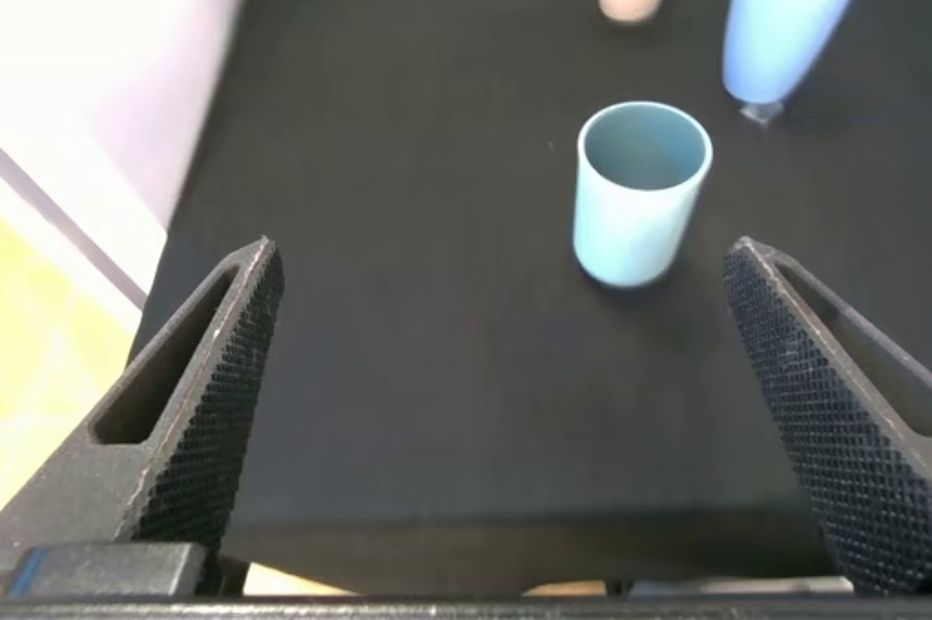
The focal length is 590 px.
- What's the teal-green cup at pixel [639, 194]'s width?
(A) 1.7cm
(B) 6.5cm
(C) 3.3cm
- B
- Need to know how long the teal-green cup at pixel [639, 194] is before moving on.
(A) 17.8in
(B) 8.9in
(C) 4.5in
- C
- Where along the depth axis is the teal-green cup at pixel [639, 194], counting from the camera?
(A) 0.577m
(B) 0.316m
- B
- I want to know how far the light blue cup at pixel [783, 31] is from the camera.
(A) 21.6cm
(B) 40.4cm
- B
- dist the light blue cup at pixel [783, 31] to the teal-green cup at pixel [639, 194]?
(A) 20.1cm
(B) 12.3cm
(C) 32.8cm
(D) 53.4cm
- A
